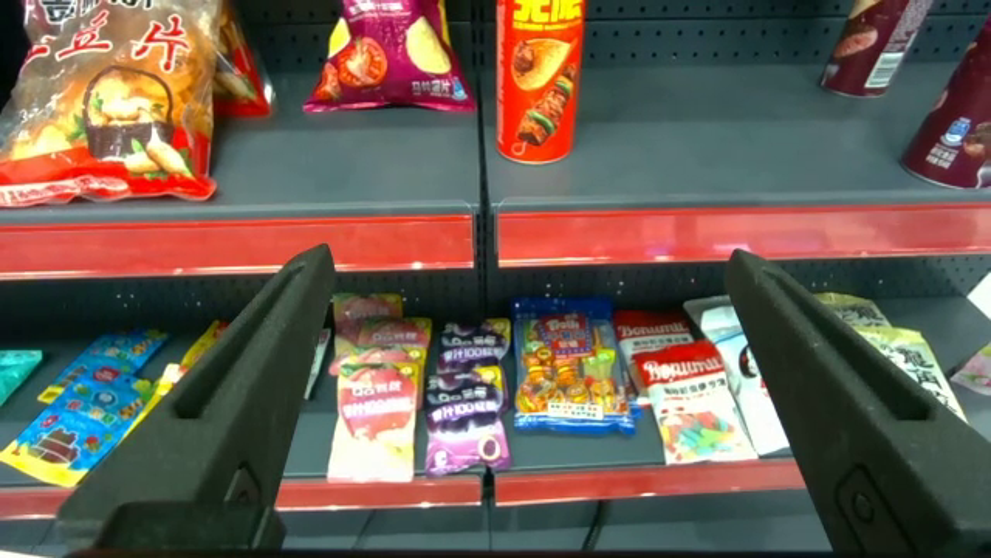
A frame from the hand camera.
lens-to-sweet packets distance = 28.8 in
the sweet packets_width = 5.9 in
